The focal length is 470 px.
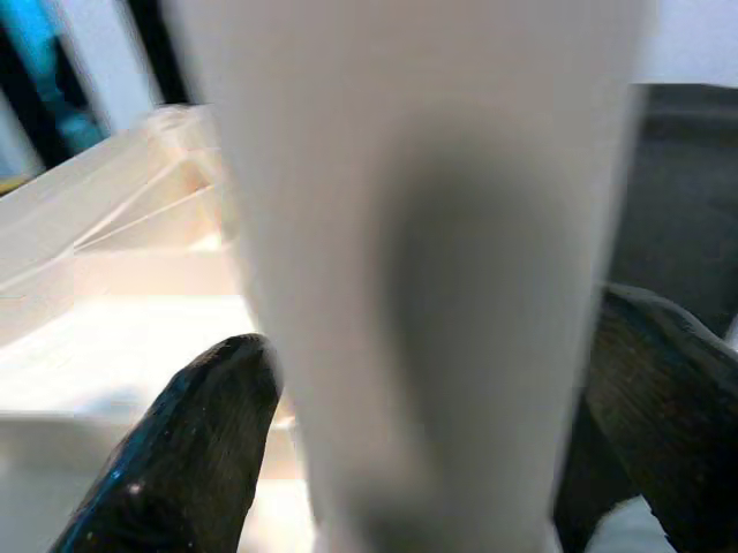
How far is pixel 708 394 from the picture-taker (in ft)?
0.201

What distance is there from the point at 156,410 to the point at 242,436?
0.020 m

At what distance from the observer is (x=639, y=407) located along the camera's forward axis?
0.233 feet

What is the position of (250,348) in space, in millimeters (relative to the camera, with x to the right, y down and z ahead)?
(-20, 13, 77)

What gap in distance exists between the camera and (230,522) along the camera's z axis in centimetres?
7.6

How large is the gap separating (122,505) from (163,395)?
1.4cm

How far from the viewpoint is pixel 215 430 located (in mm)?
69

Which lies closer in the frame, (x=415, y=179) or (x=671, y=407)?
(x=415, y=179)

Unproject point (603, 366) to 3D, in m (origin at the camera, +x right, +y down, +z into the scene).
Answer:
(0.038, 0.015, 0.075)

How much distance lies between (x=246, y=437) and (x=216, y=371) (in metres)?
0.017

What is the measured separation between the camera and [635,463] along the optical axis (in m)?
0.071

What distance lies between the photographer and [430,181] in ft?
0.153

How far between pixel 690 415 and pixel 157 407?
73mm

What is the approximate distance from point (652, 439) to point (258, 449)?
0.063 m

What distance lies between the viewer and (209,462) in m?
0.070

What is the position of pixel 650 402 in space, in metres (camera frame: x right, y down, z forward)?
(0.042, 0.020, 0.070)

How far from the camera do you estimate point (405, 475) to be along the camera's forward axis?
0.220ft

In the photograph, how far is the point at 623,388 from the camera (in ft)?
0.239
